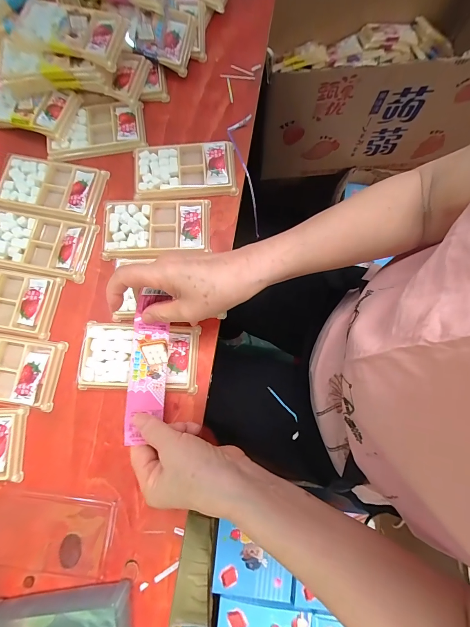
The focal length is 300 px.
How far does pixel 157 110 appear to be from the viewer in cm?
42.8

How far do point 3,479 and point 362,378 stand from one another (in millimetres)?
392

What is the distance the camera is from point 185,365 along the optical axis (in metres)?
0.349

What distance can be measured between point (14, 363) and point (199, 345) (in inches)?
8.63

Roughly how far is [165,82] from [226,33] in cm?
12.4

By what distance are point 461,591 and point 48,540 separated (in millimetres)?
388

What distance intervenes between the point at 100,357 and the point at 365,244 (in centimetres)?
31.8

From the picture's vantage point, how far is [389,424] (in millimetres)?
240

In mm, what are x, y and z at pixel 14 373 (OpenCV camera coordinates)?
(-260, 71, 348)

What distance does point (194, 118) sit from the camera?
426 mm

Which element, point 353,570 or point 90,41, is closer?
point 353,570

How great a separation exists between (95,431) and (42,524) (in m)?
0.104

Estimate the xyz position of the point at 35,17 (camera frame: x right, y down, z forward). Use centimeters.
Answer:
(-25.3, -37.5, 37.5)

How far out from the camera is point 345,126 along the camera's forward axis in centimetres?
68.3

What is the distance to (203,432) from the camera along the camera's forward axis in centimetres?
59.9

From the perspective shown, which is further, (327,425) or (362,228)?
(327,425)

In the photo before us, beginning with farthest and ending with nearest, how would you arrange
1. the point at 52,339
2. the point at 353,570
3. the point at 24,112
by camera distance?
the point at 24,112, the point at 52,339, the point at 353,570

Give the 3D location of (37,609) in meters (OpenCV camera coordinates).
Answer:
(-0.184, 0.276, 0.276)

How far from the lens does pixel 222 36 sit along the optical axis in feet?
1.458

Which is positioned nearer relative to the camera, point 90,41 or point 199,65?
point 90,41

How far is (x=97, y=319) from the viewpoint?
366 mm

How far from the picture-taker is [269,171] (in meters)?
0.796

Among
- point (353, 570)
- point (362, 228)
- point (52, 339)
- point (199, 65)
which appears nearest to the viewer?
point (353, 570)
